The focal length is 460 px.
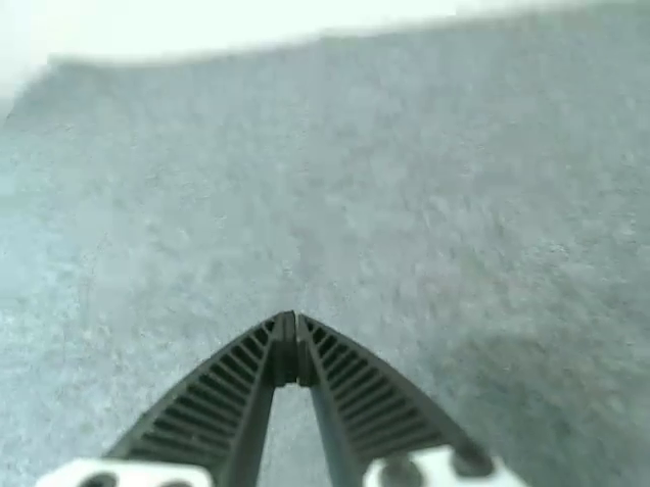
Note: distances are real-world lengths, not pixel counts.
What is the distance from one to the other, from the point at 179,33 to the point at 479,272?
42.3cm

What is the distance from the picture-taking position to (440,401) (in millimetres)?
250

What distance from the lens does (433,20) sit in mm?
480

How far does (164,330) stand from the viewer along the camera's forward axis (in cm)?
31.4

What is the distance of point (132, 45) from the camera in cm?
53.3

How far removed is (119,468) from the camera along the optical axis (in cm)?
7.3

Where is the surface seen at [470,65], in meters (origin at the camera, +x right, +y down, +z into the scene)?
(0.132, -0.161, 0.421)

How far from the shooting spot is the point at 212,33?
509 mm

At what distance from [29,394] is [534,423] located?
1.017ft

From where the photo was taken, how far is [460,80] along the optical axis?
412 mm

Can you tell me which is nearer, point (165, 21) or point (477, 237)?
point (477, 237)

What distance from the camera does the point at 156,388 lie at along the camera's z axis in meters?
0.289

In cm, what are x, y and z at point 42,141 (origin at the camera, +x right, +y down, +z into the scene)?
(-30.0, -10.8, 49.1)

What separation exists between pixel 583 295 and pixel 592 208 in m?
0.068

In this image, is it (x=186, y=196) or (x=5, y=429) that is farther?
(x=186, y=196)

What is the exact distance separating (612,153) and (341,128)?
206mm

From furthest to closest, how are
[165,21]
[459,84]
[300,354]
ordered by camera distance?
[165,21] > [459,84] > [300,354]

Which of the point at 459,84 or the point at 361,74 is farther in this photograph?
the point at 361,74

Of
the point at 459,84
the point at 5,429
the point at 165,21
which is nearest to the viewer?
the point at 5,429

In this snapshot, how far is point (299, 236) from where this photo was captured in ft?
1.112

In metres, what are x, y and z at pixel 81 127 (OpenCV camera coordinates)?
(-0.259, -0.124, 0.491)

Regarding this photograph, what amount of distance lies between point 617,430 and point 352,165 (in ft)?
0.806

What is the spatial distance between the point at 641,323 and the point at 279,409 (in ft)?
0.679
